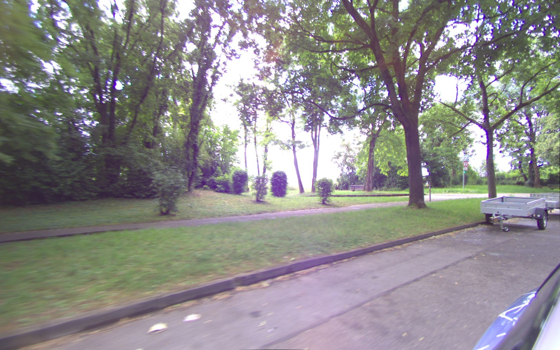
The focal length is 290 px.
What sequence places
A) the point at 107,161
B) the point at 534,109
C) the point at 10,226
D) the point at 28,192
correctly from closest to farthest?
the point at 10,226
the point at 28,192
the point at 107,161
the point at 534,109

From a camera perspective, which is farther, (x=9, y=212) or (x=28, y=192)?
(x=28, y=192)

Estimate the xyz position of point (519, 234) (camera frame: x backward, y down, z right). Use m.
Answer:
(-7.60, 1.58, 6.39)

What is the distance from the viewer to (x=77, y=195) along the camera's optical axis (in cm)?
1228

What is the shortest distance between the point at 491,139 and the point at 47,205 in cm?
2149

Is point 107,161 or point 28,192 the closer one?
point 28,192

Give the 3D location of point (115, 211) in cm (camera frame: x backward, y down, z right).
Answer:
(-1088, 143, -605)

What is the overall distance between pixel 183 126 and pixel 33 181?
7362mm

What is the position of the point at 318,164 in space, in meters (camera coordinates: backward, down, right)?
(-30.98, -0.79, 4.50)

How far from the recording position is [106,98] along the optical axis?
1392cm

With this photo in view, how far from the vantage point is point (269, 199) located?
56.2ft

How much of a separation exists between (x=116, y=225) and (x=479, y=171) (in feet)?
160

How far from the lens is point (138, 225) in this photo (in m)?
8.58

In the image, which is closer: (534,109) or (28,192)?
(28,192)

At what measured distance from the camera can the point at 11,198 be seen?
35.5 feet

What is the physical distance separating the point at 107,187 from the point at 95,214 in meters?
3.28

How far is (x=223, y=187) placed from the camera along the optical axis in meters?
18.9

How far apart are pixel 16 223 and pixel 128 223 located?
9.44 feet

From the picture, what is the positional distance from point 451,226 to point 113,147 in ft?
47.1

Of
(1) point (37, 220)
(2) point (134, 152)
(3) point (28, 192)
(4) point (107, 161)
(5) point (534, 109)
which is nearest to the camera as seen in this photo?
(1) point (37, 220)

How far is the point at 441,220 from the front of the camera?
28.5 ft

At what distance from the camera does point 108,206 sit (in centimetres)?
1160

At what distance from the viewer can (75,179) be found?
12.2m
